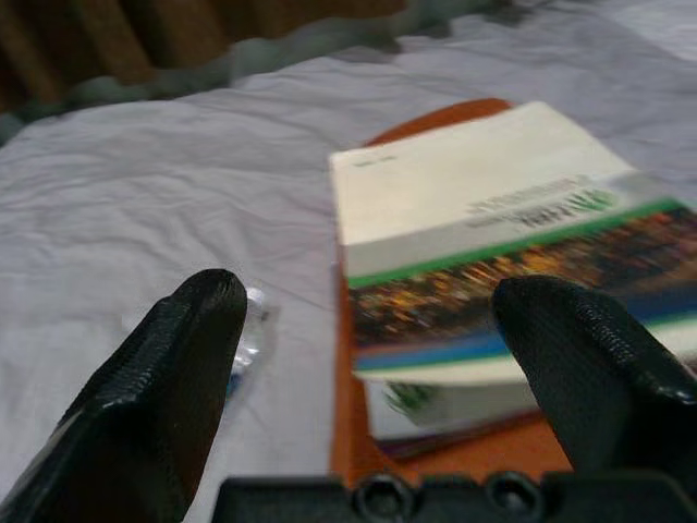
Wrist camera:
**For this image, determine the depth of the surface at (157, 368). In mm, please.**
Approximately 63 mm.

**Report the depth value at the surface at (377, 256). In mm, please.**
Roughly 290 mm.

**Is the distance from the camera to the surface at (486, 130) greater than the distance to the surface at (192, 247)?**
No.

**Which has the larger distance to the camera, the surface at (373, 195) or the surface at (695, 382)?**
The surface at (373, 195) is the more distant one.

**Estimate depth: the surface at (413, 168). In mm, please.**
The surface at (413, 168) sits about 370 mm away.

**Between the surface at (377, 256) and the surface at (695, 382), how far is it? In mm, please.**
Around 232 mm, point to point.

